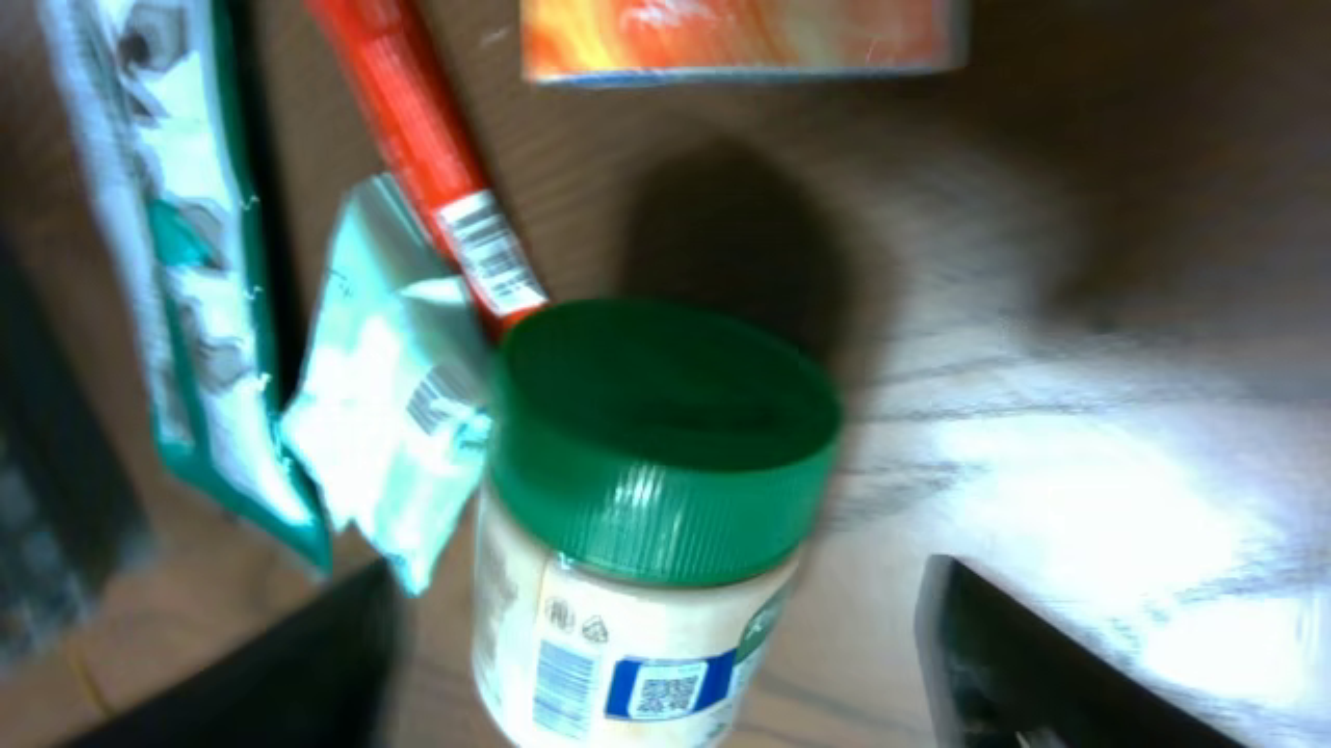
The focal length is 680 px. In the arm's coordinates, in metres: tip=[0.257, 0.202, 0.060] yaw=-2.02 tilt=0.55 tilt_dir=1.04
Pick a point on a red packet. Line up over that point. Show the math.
Red packet: pixel (473, 219)
Going straight down, the gripper lands at: (671, 602)
Error right in the image ≈ -0.096 m
Error up in the image ≈ 0.037 m
Image right, in the arm's axes = (cos(yaw), sin(yaw)) = (cos(-2.02), sin(-2.02)) = (-0.434, -0.901)
Image up, in the arm's axes = (-sin(yaw), cos(yaw)) = (0.901, -0.434)
Move = error right × image right + error up × image up = -0.096 × (-0.434, -0.901) + 0.037 × (0.901, -0.434) = (0.075, 0.070) m
Goal = tip + move = (0.257, 0.202) + (0.075, 0.070) = (0.332, 0.272) m
Distance to move = √(0.075² + 0.070²) = 0.103 m
Lined up before the move (within 0.02 m)? 0.103 ≥ 0.02, so no
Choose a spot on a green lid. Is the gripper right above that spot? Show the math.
Green lid: pixel (668, 414)
Going straight down, the gripper lands at: (671, 602)
Error right in the image ≈ -0.007 m
Error up in the image ≈ 0.023 m
Image right, in the arm's axes = (cos(yaw), sin(yaw)) = (cos(-2.02), sin(-2.02)) = (-0.434, -0.901)
Image up, in the arm's axes = (-sin(yaw), cos(yaw)) = (0.901, -0.434)
Move = error right × image right + error up × image up = -0.007 × (-0.434, -0.901) + 0.023 × (0.901, -0.434) = (0.024, -0.004) m
Goal = tip + move = (0.257, 0.202) + (0.024, -0.004) = (0.281, 0.198) m
Distance to move = √(0.024² + (-0.004)²) = 0.024 m
Lined up (within 0.02 m)? 0.024 ≥ 0.02, so no
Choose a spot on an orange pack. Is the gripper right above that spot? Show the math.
Orange pack: pixel (608, 42)
Going straight down, the gripper lands at: (671, 602)
Error right in the image ≈ -0.035 m
Error up in the image ≈ 0.077 m
Image right, in the arm's axes = (cos(yaw), sin(yaw)) = (cos(-2.02), sin(-2.02)) = (-0.434, -0.901)
Image up, in the arm's axes = (-sin(yaw), cos(yaw)) = (0.901, -0.434)
Move = error right × image right + error up × image up = -0.035 × (-0.434, -0.901) + 0.077 × (0.901, -0.434) = (0.085, -0.002) m
Goal = tip + move = (0.257, 0.202) + (0.085, -0.002) = (0.342, 0.200) m
Distance to move = √(0.085² + (-0.002)²) = 0.085 m
Lined up (within 0.02 m)? 0.085 ≥ 0.02, so no
